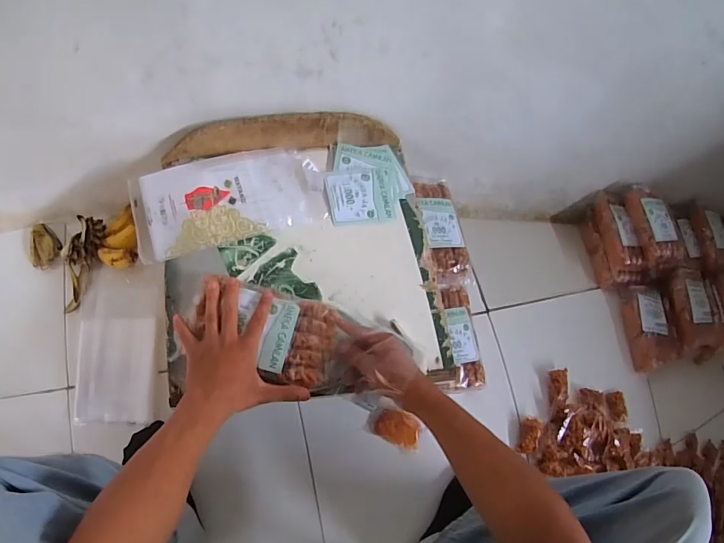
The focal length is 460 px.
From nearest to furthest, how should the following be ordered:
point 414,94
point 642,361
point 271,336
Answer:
point 271,336
point 414,94
point 642,361

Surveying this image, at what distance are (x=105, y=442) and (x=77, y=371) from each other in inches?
5.59

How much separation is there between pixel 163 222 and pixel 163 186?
6.6cm

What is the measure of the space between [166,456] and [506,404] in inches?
24.94

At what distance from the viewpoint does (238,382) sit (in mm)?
493

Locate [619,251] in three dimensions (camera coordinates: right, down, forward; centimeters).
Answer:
(59.0, -6.4, 91.3)

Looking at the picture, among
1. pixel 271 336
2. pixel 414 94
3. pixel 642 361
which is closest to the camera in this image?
pixel 271 336

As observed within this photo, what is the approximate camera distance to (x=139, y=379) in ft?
2.194

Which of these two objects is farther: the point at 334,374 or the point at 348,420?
the point at 348,420

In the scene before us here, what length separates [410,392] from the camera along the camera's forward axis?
48.6cm

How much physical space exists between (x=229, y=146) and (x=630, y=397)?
0.944m

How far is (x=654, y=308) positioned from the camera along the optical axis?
0.909 meters

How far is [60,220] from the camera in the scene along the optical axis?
30.96 inches

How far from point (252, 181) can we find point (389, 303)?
270 millimetres

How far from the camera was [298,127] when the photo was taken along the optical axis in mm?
698

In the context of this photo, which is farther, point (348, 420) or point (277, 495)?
point (348, 420)

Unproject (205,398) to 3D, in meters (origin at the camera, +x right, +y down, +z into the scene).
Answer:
(-0.161, 0.133, 0.445)

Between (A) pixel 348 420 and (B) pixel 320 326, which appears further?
(A) pixel 348 420

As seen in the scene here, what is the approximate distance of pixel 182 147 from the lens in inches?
26.16

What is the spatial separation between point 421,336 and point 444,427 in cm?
19.5

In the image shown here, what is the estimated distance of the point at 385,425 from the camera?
73.8 cm

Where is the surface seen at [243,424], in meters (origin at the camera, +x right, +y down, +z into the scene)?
(-0.178, 0.236, 0.660)

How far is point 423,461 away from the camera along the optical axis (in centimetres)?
72.6
